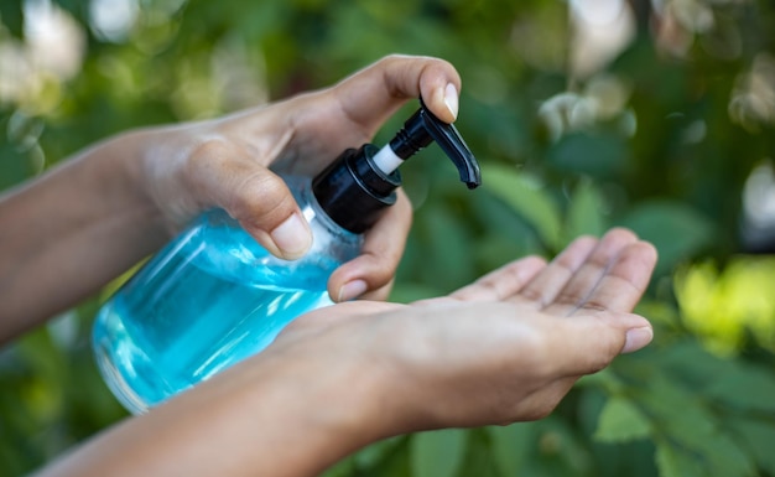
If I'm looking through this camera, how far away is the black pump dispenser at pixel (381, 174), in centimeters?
about 53.3 cm
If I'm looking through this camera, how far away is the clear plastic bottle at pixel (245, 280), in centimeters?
about 52.3 cm
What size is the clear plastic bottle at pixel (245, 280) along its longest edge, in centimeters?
about 16.5 cm
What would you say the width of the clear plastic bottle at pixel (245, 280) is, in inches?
about 2.1 in
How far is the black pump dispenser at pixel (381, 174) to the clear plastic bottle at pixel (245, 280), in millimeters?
about 66 mm
